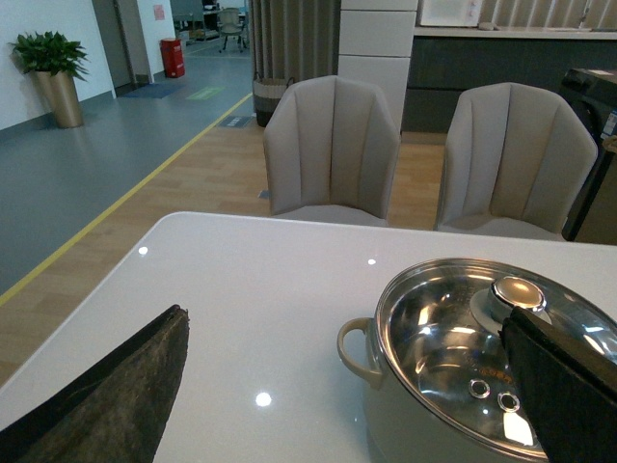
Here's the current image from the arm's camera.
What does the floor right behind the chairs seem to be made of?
Wood or wood-look planks
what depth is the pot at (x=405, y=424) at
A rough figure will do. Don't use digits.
thirty-four centimetres
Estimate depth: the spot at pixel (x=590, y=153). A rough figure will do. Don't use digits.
one hundred twenty-seven centimetres
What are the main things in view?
Pot with lid, table, two chairs, potted plant
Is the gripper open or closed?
Open
